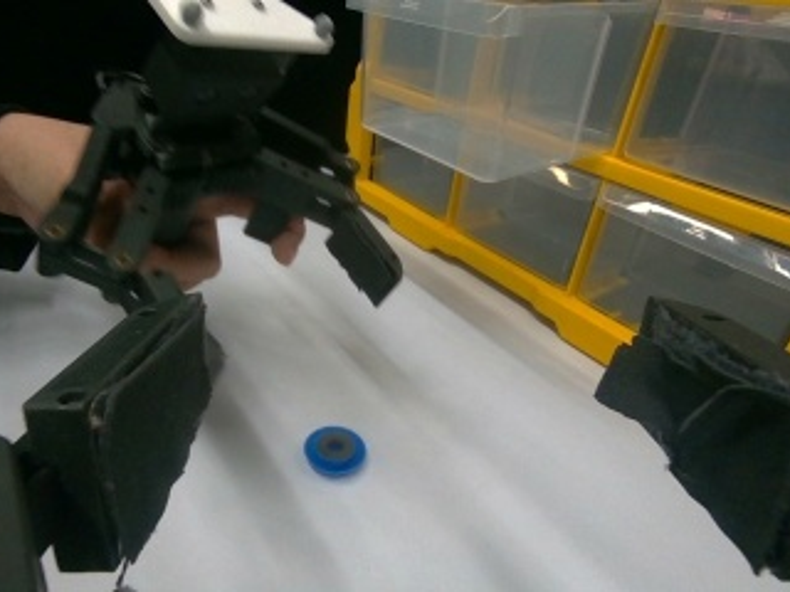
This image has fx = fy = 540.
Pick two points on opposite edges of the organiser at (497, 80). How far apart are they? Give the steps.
Physical size ≈ 15.1 cm
Opposite edges: (364, 91), (628, 91)
Size in pixels = 628 - 364 = 264 px
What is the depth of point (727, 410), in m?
0.07
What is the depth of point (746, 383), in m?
0.07
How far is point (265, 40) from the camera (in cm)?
19.7
